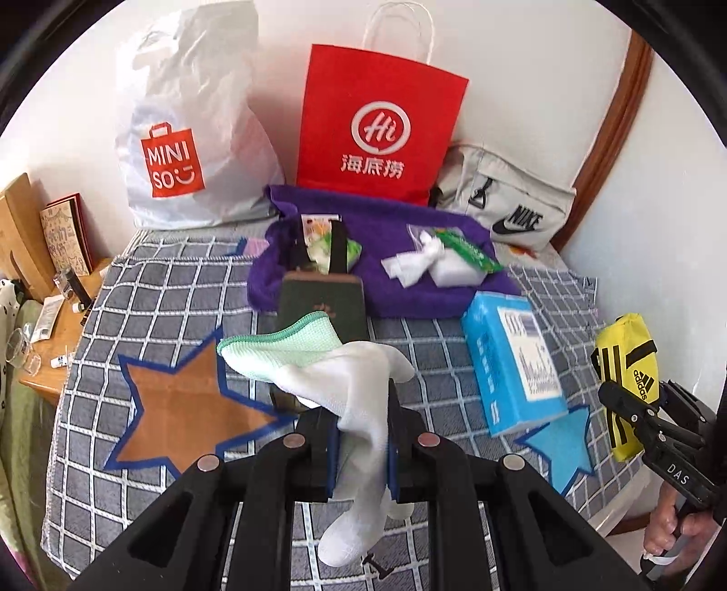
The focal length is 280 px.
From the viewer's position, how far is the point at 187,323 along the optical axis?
0.27m

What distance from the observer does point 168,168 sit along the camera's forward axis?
0.25m

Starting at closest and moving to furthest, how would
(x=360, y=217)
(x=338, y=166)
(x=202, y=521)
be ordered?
(x=202, y=521) < (x=338, y=166) < (x=360, y=217)

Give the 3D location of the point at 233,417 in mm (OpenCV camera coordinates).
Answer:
(-113, 92, 223)

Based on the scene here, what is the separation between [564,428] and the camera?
0.887 feet

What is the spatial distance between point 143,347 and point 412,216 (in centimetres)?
43.2

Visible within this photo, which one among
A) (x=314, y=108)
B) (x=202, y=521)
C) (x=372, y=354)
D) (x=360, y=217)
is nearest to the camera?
(x=202, y=521)

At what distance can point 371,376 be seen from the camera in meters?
0.10

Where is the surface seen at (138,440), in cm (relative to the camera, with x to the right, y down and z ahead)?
(-20.4, 11.6, 18.0)

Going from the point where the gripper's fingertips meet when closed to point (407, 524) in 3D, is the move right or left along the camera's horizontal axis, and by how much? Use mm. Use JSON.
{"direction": "right", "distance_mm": 43}

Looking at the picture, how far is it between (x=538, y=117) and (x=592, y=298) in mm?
450

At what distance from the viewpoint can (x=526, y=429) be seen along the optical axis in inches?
10.52

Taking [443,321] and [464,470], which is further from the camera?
[443,321]

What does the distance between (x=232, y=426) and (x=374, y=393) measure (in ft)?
0.61

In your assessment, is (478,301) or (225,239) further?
(225,239)

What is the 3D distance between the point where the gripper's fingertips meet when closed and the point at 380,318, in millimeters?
197

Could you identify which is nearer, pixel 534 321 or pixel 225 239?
pixel 534 321

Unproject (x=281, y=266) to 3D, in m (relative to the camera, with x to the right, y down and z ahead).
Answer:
(-0.085, -0.054, 0.295)

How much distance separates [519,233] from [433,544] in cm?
57.6

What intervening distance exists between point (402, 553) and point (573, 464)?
0.805 ft

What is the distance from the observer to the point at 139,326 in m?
0.25

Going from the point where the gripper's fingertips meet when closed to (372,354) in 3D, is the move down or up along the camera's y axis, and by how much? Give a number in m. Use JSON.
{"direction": "up", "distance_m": 0.020}

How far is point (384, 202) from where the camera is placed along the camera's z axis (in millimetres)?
428

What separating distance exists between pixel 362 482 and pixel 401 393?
0.19m

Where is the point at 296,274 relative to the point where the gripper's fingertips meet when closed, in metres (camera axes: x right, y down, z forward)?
(-0.060, -0.074, 0.129)

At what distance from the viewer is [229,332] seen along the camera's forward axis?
274 mm

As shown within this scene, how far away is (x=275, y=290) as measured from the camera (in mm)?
275
